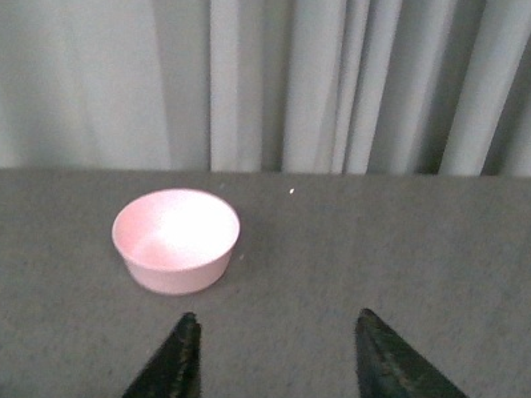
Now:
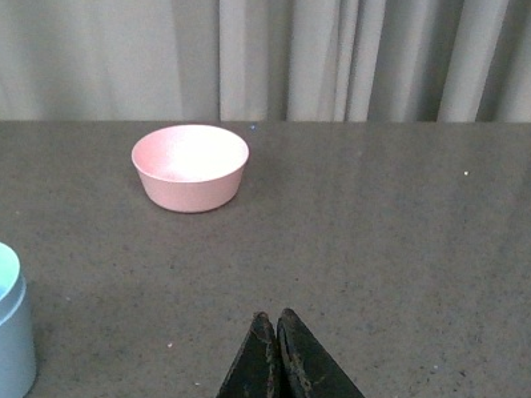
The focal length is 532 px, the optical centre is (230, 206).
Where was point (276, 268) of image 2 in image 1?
[266, 370]
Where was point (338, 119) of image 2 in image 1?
[336, 169]
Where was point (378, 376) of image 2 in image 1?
out of view
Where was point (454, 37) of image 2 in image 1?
[461, 88]
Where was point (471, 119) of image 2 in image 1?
[476, 172]
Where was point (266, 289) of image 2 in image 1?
out of view
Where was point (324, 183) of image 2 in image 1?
[319, 255]
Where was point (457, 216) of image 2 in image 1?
[461, 300]
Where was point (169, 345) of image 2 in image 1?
out of view
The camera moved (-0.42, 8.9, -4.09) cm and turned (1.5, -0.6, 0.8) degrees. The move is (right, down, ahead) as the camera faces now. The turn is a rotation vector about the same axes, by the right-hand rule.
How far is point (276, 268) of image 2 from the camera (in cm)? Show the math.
In image 1: (266, 370)
Lens distortion: small
Corrected for the turn = (266, 370) rotated by (-1.5, 0.6, -0.8) degrees = (274, 385)
Disparity in y = 385 - 268 = 117 px
Pixels from centre = 385 - 206 = 179 px
Depth = (focal length * move down - pixels from centre * move ahead) / disparity = (532 * 8.9 - 179 * (-4.09)) / 117 = (4734.8 - (-732.11)) / 117 = 5466.91 / 117 = 46.7 cm
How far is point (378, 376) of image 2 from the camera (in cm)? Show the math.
In image 1: out of view, so can't triangulate
Depth by eye: about 37.0 cm
